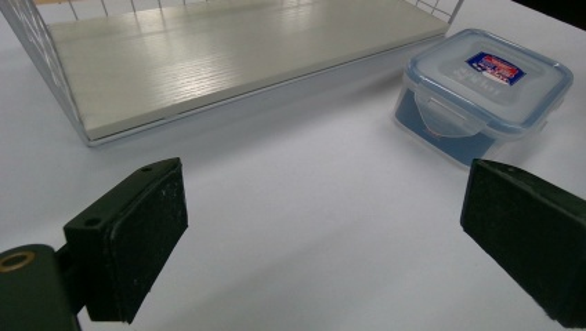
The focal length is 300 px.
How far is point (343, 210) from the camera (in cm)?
19.2
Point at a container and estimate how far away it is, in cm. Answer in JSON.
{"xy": [485, 87], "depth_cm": 20.9}
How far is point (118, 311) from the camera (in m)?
0.063
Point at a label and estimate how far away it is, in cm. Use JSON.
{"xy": [496, 69], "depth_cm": 22.7}
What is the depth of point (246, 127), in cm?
23.1
